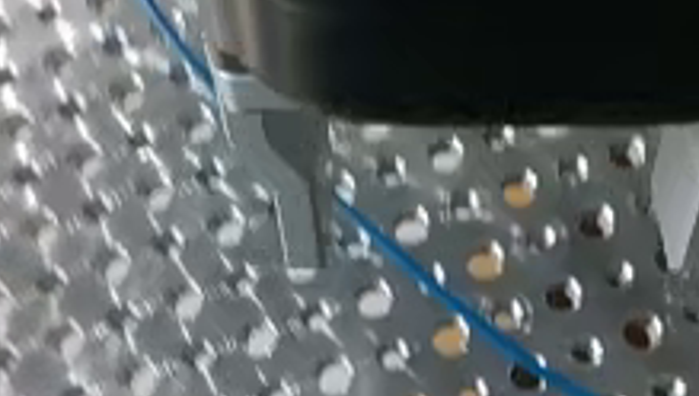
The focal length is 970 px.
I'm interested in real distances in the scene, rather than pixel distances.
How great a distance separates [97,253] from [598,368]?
0.123 metres

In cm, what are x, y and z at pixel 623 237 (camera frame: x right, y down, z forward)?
(6.6, 1.0, 23.0)

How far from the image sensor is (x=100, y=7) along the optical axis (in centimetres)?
26.4

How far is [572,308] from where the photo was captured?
22.5cm

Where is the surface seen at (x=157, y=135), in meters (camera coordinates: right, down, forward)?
(-0.048, -0.016, 0.250)

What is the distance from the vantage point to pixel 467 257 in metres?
0.232

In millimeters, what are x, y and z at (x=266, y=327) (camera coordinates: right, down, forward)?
(-19, 31, 231)

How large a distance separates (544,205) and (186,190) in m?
0.088

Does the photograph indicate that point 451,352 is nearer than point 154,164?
Yes

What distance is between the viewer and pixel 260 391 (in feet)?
0.743

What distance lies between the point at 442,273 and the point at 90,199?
8.9 centimetres

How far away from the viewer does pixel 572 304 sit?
226 mm

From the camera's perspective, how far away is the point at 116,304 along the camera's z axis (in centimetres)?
23.7

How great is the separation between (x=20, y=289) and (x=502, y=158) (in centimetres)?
12.1

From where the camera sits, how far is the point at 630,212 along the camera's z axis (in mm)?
232

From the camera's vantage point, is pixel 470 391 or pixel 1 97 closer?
pixel 470 391

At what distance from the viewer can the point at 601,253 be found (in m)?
0.229

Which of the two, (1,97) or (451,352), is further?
(1,97)

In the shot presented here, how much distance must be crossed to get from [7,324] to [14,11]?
3.33 inches

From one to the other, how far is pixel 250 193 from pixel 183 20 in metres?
0.052

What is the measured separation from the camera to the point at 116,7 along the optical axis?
0.263 meters
